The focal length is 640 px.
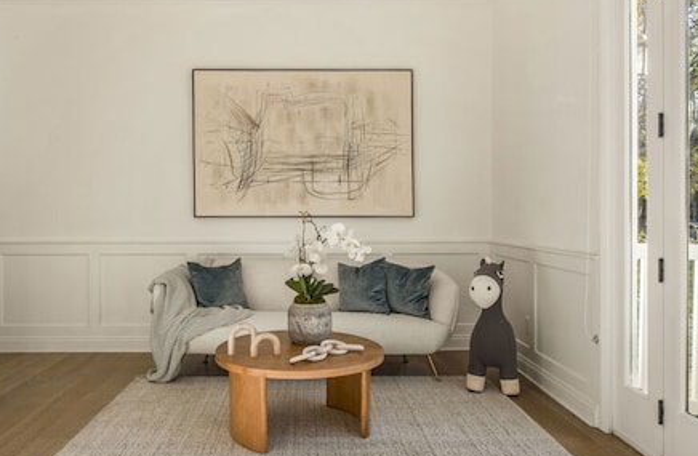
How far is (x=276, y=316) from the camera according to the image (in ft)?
13.8

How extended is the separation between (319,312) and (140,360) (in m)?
2.03

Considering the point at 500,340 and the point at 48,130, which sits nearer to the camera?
the point at 500,340

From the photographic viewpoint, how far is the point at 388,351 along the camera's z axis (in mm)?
4152

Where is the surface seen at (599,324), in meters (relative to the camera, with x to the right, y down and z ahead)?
(1.25, 0.48, 3.31)

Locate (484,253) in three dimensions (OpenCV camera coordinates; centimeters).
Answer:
(107, 20, 517)

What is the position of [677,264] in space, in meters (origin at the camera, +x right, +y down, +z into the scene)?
(1.33, 0.15, 2.70)

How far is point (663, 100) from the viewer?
9.22 feet

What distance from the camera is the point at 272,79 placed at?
4999mm

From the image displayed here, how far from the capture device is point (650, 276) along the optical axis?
9.58 ft

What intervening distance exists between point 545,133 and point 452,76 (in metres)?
1.33

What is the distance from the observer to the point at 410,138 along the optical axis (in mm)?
5081

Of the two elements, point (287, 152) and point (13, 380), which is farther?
point (287, 152)

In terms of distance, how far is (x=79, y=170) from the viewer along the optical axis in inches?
193

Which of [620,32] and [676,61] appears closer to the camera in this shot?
[676,61]

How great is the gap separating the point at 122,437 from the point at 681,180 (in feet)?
8.98

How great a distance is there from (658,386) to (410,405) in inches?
50.6

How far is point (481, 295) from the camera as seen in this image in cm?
389

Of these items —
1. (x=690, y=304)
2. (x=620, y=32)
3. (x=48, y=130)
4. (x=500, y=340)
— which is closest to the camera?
(x=690, y=304)

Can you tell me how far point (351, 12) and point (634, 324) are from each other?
10.5 ft

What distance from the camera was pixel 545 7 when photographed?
4014 millimetres

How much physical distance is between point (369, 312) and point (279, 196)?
127cm

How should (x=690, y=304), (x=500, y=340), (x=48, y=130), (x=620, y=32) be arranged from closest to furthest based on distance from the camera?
(x=690, y=304), (x=620, y=32), (x=500, y=340), (x=48, y=130)
